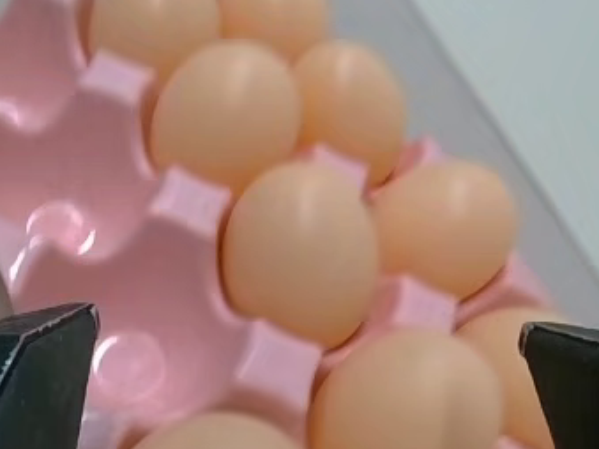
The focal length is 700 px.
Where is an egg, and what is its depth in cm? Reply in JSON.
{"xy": [297, 244], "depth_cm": 16.0}
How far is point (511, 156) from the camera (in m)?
0.280
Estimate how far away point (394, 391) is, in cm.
14.6
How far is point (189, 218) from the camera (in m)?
0.163
